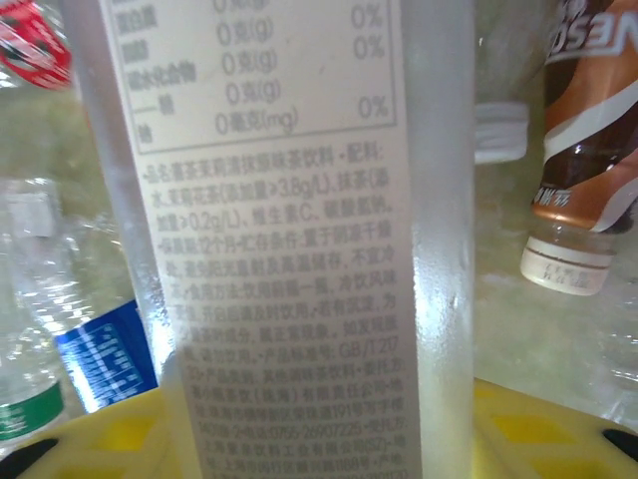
the point at (56, 60) depth estimate:
6.8 inches
the point at (585, 269) distance from viewpoint:
6.1 inches
the point at (45, 217) z distance from camera:
8.1 inches
the point at (598, 378) depth from viewpoint:
7.3 inches
